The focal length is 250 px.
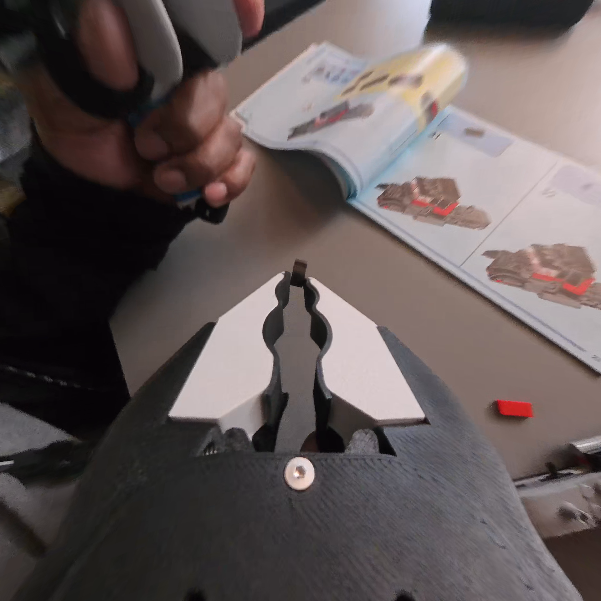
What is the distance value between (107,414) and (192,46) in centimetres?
32.2

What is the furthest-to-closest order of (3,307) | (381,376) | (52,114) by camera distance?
(3,307)
(52,114)
(381,376)

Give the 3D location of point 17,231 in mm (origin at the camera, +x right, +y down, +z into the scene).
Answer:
(-192, -47, 171)

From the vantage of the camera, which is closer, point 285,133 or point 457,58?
point 457,58

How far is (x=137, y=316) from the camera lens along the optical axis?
213 millimetres

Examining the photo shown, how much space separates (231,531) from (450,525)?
3.8 centimetres

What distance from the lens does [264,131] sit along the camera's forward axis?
25.2 centimetres

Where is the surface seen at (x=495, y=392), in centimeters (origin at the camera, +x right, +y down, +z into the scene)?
(11.7, 5.5, 15.2)

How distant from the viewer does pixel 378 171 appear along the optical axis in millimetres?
196

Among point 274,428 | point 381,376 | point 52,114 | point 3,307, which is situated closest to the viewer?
point 381,376

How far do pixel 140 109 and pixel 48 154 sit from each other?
0.055m

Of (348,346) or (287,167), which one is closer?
(348,346)

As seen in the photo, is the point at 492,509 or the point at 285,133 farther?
the point at 285,133

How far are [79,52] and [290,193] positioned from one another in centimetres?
15.5

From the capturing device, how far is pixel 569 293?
16.0 centimetres

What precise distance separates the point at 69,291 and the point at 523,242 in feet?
1.084

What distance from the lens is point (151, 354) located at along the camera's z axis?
20.0 cm

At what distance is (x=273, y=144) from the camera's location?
237 mm

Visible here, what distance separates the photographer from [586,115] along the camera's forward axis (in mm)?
196

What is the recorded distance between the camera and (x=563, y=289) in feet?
0.528

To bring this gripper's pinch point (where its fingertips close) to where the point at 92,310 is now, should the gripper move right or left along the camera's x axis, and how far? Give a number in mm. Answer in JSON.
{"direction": "left", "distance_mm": 167}

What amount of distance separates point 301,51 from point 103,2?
28.6cm

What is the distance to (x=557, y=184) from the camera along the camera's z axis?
0.183 m

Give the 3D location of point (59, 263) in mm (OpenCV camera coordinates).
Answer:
(-173, -26, 181)

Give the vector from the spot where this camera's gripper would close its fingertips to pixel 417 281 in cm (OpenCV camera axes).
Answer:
(8.5, 0.1, 2.8)

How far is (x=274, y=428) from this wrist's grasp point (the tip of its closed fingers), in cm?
10.2

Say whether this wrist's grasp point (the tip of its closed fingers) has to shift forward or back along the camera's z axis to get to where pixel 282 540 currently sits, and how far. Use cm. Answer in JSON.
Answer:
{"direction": "back", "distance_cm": 11.1}
